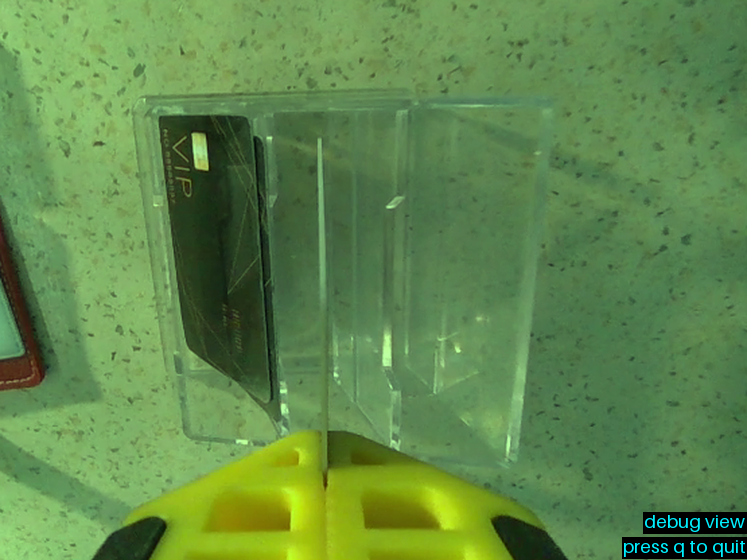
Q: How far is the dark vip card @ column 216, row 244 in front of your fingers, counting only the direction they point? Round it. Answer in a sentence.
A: The fingertips would draw even with the dark vip card @ column 216, row 244 after a forward move of 8 cm.
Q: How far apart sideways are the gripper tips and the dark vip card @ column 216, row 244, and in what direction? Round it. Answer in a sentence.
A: The arm's lateral step to align the jaws with the dark vip card @ column 216, row 244 is 3 cm to the left.
